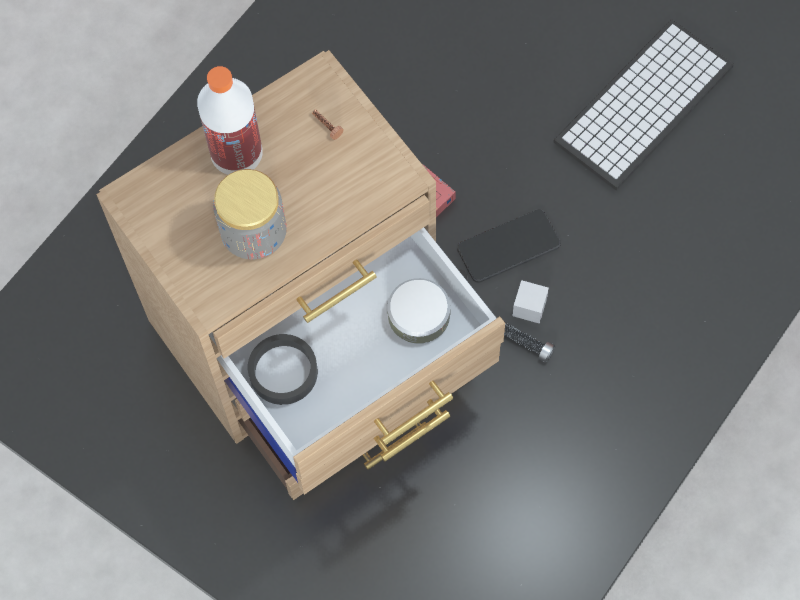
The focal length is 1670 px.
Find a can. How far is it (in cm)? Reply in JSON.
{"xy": [418, 310], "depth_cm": 225.4}
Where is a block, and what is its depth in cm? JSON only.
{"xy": [530, 301], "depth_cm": 254.0}
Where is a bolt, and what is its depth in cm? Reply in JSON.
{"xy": [334, 130], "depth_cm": 219.1}
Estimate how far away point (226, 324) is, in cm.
212.4
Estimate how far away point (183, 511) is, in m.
2.467
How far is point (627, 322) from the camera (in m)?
2.571
